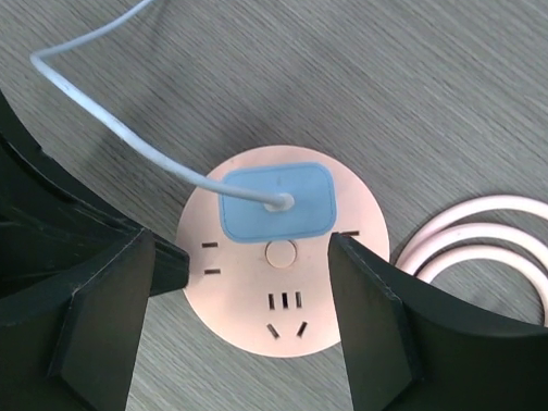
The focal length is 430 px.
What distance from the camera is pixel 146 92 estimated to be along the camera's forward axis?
0.733 ft

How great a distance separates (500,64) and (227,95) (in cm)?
14.1

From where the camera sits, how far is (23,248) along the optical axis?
13.7 centimetres

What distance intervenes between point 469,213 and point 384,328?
0.152 m

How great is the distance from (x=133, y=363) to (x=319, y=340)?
0.101 m

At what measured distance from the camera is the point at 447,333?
0.065 meters

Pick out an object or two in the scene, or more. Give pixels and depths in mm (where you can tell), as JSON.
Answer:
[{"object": "round pink socket", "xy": [278, 290], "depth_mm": 201}, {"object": "white cable", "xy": [122, 132]}, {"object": "blue plug", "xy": [276, 200], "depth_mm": 149}]

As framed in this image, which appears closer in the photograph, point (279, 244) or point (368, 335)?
point (368, 335)

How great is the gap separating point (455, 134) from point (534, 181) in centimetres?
4.7

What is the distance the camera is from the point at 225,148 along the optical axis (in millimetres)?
225

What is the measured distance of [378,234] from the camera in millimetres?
199

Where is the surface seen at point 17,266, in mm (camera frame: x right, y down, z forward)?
(-89, 21, 142)

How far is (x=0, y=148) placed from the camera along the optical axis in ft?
0.401

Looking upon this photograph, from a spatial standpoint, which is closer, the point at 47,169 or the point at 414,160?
the point at 47,169

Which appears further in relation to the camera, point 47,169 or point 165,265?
point 165,265

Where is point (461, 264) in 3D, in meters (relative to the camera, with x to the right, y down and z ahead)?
(0.097, 0.031, 0.228)

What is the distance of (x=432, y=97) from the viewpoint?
222 mm

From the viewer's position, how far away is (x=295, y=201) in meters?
0.155
